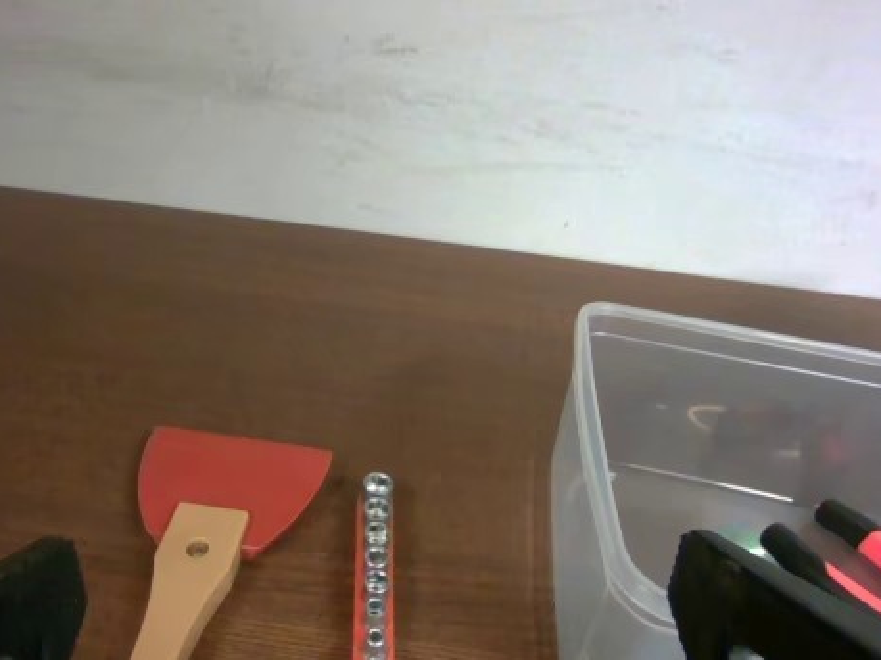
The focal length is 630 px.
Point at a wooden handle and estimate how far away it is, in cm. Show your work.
Location: (202, 538)
Edge pixels: (151, 592), (213, 610)
Size in the image = sqrt((213 - 151)^2 + (610 - 592)^2) = 65 px
Real size ≈ 2.7 cm
Distance = focal length * real size / size in the image = 630 * 2.7 / 65 = 26.2 cm
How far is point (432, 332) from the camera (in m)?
0.479
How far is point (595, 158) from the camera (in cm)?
57.0
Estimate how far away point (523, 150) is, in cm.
57.2
